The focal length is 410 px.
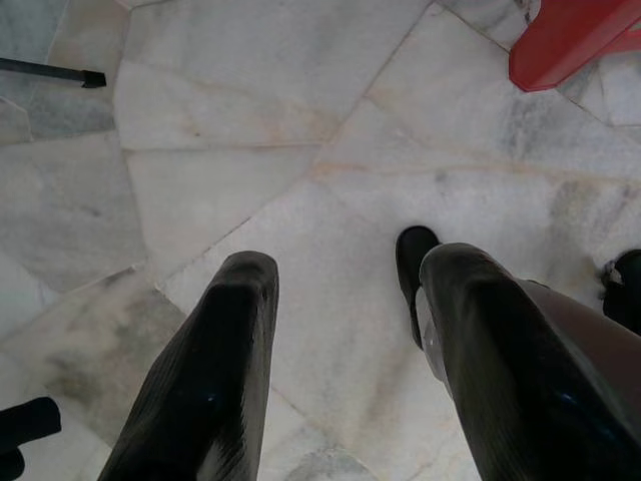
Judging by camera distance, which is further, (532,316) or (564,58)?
(564,58)

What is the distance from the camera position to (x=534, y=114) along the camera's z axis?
1.966ft

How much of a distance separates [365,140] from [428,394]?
16.24 inches

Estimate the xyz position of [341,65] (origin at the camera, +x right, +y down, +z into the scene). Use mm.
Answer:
(26, -273, 633)

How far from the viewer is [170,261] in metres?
0.697

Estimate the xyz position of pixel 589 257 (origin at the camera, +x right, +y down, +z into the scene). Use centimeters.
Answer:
(39.6, 2.5, 60.5)

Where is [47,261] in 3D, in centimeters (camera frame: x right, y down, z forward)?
(-50.8, 3.8, 73.9)

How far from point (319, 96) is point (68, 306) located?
586 millimetres

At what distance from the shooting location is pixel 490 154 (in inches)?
24.11

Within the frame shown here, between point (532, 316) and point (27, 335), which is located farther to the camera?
point (27, 335)

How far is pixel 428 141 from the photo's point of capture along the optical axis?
24.54 inches

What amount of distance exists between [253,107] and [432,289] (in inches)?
24.54

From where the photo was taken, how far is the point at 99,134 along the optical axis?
703 millimetres

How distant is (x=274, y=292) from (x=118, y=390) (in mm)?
776

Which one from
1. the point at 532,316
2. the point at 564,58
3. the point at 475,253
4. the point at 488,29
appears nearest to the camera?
the point at 532,316

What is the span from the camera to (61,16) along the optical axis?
69.9 cm

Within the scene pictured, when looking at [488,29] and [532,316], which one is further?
[488,29]

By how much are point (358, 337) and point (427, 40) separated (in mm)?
473

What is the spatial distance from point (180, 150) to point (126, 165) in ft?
0.340

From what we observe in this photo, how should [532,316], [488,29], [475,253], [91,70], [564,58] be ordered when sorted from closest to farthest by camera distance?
[532,316] → [475,253] → [564,58] → [488,29] → [91,70]

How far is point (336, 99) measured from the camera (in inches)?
25.15

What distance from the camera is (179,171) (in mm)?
684

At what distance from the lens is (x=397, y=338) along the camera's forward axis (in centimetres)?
65.0
